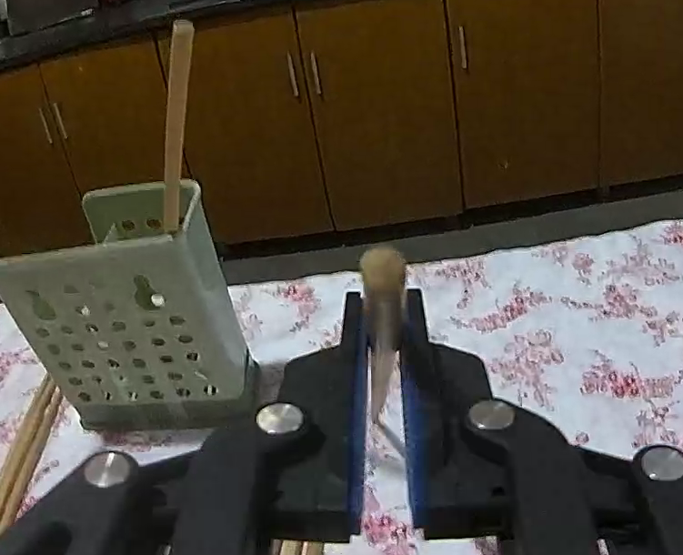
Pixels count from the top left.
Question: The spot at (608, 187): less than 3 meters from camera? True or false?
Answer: True.

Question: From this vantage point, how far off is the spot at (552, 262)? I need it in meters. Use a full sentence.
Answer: The camera sees the spot at (552, 262) at a depth of 0.427 meters.

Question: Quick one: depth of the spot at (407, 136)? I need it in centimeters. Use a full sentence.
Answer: The camera is separated from the spot at (407, 136) by 145.7 centimeters.

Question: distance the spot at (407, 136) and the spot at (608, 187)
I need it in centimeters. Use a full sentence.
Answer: The distance from the spot at (407, 136) to the spot at (608, 187) is 66.0 centimeters.

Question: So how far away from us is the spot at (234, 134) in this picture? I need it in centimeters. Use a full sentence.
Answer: The camera is separated from the spot at (234, 134) by 146.2 centimeters.

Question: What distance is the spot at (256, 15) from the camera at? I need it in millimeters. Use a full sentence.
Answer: The spot at (256, 15) appears at a camera distance of 1271 millimeters.

